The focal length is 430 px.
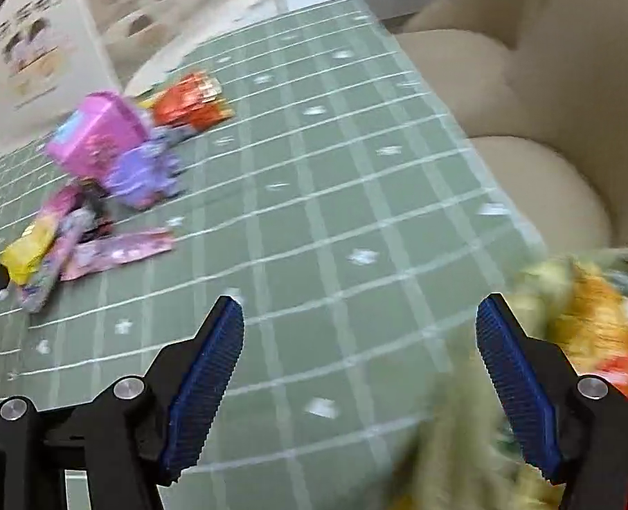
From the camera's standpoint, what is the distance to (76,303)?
1.144 feet

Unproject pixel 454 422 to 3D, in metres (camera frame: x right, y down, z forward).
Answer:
(0.066, 0.084, 0.192)

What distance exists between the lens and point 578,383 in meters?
0.07

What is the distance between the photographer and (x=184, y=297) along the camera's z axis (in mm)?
321

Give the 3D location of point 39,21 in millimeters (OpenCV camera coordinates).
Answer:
(-458, -348, 508)

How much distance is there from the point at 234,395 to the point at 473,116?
739 millimetres

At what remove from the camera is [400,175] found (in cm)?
33.4

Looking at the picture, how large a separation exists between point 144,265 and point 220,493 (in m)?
0.20

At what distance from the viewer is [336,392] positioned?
0.25 metres

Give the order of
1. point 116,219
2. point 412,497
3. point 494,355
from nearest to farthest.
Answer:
point 494,355
point 412,497
point 116,219

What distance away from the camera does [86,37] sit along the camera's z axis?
1.648 ft

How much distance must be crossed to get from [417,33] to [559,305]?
3.565 feet

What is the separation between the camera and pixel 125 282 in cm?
34.7

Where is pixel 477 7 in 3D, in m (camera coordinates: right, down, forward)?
(0.430, -0.654, 0.943)

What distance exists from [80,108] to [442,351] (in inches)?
16.67

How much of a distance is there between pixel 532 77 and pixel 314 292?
2.117ft

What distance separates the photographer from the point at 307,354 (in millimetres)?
268

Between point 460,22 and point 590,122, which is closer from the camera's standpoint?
point 590,122

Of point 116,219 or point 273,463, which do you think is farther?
point 116,219

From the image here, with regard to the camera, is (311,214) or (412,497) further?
(311,214)

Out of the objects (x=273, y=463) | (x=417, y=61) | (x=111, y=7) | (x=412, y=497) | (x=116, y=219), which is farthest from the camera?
(x=417, y=61)

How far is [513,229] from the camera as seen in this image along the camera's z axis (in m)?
0.27

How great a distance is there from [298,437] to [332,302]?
0.09m
